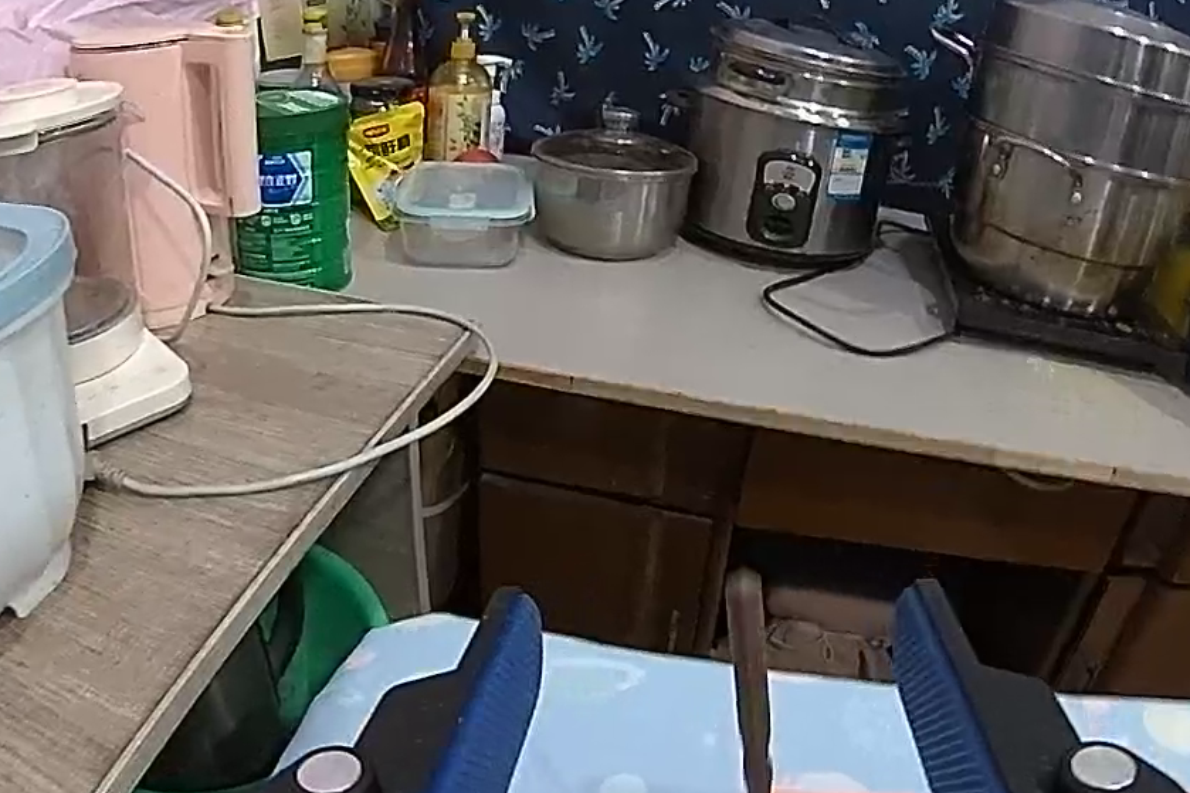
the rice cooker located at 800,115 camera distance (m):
0.916
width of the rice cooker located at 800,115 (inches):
9.1
